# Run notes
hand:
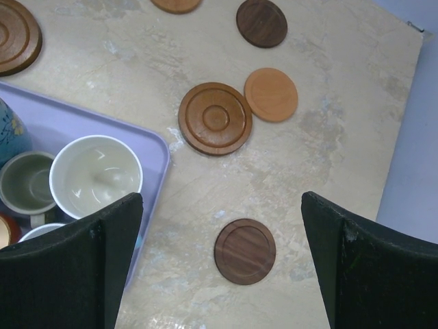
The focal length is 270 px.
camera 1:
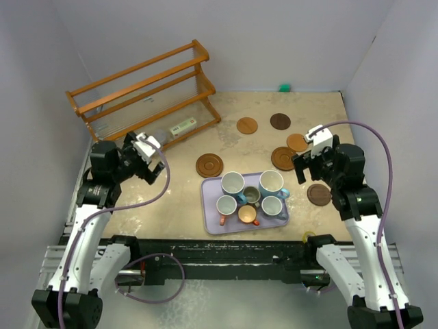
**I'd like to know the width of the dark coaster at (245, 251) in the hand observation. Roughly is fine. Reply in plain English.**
Around 4 inches, I'd say.

